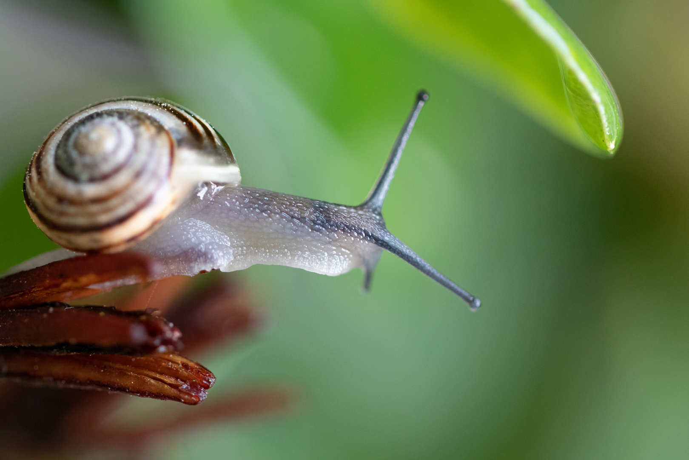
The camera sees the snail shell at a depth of 2.6 in.
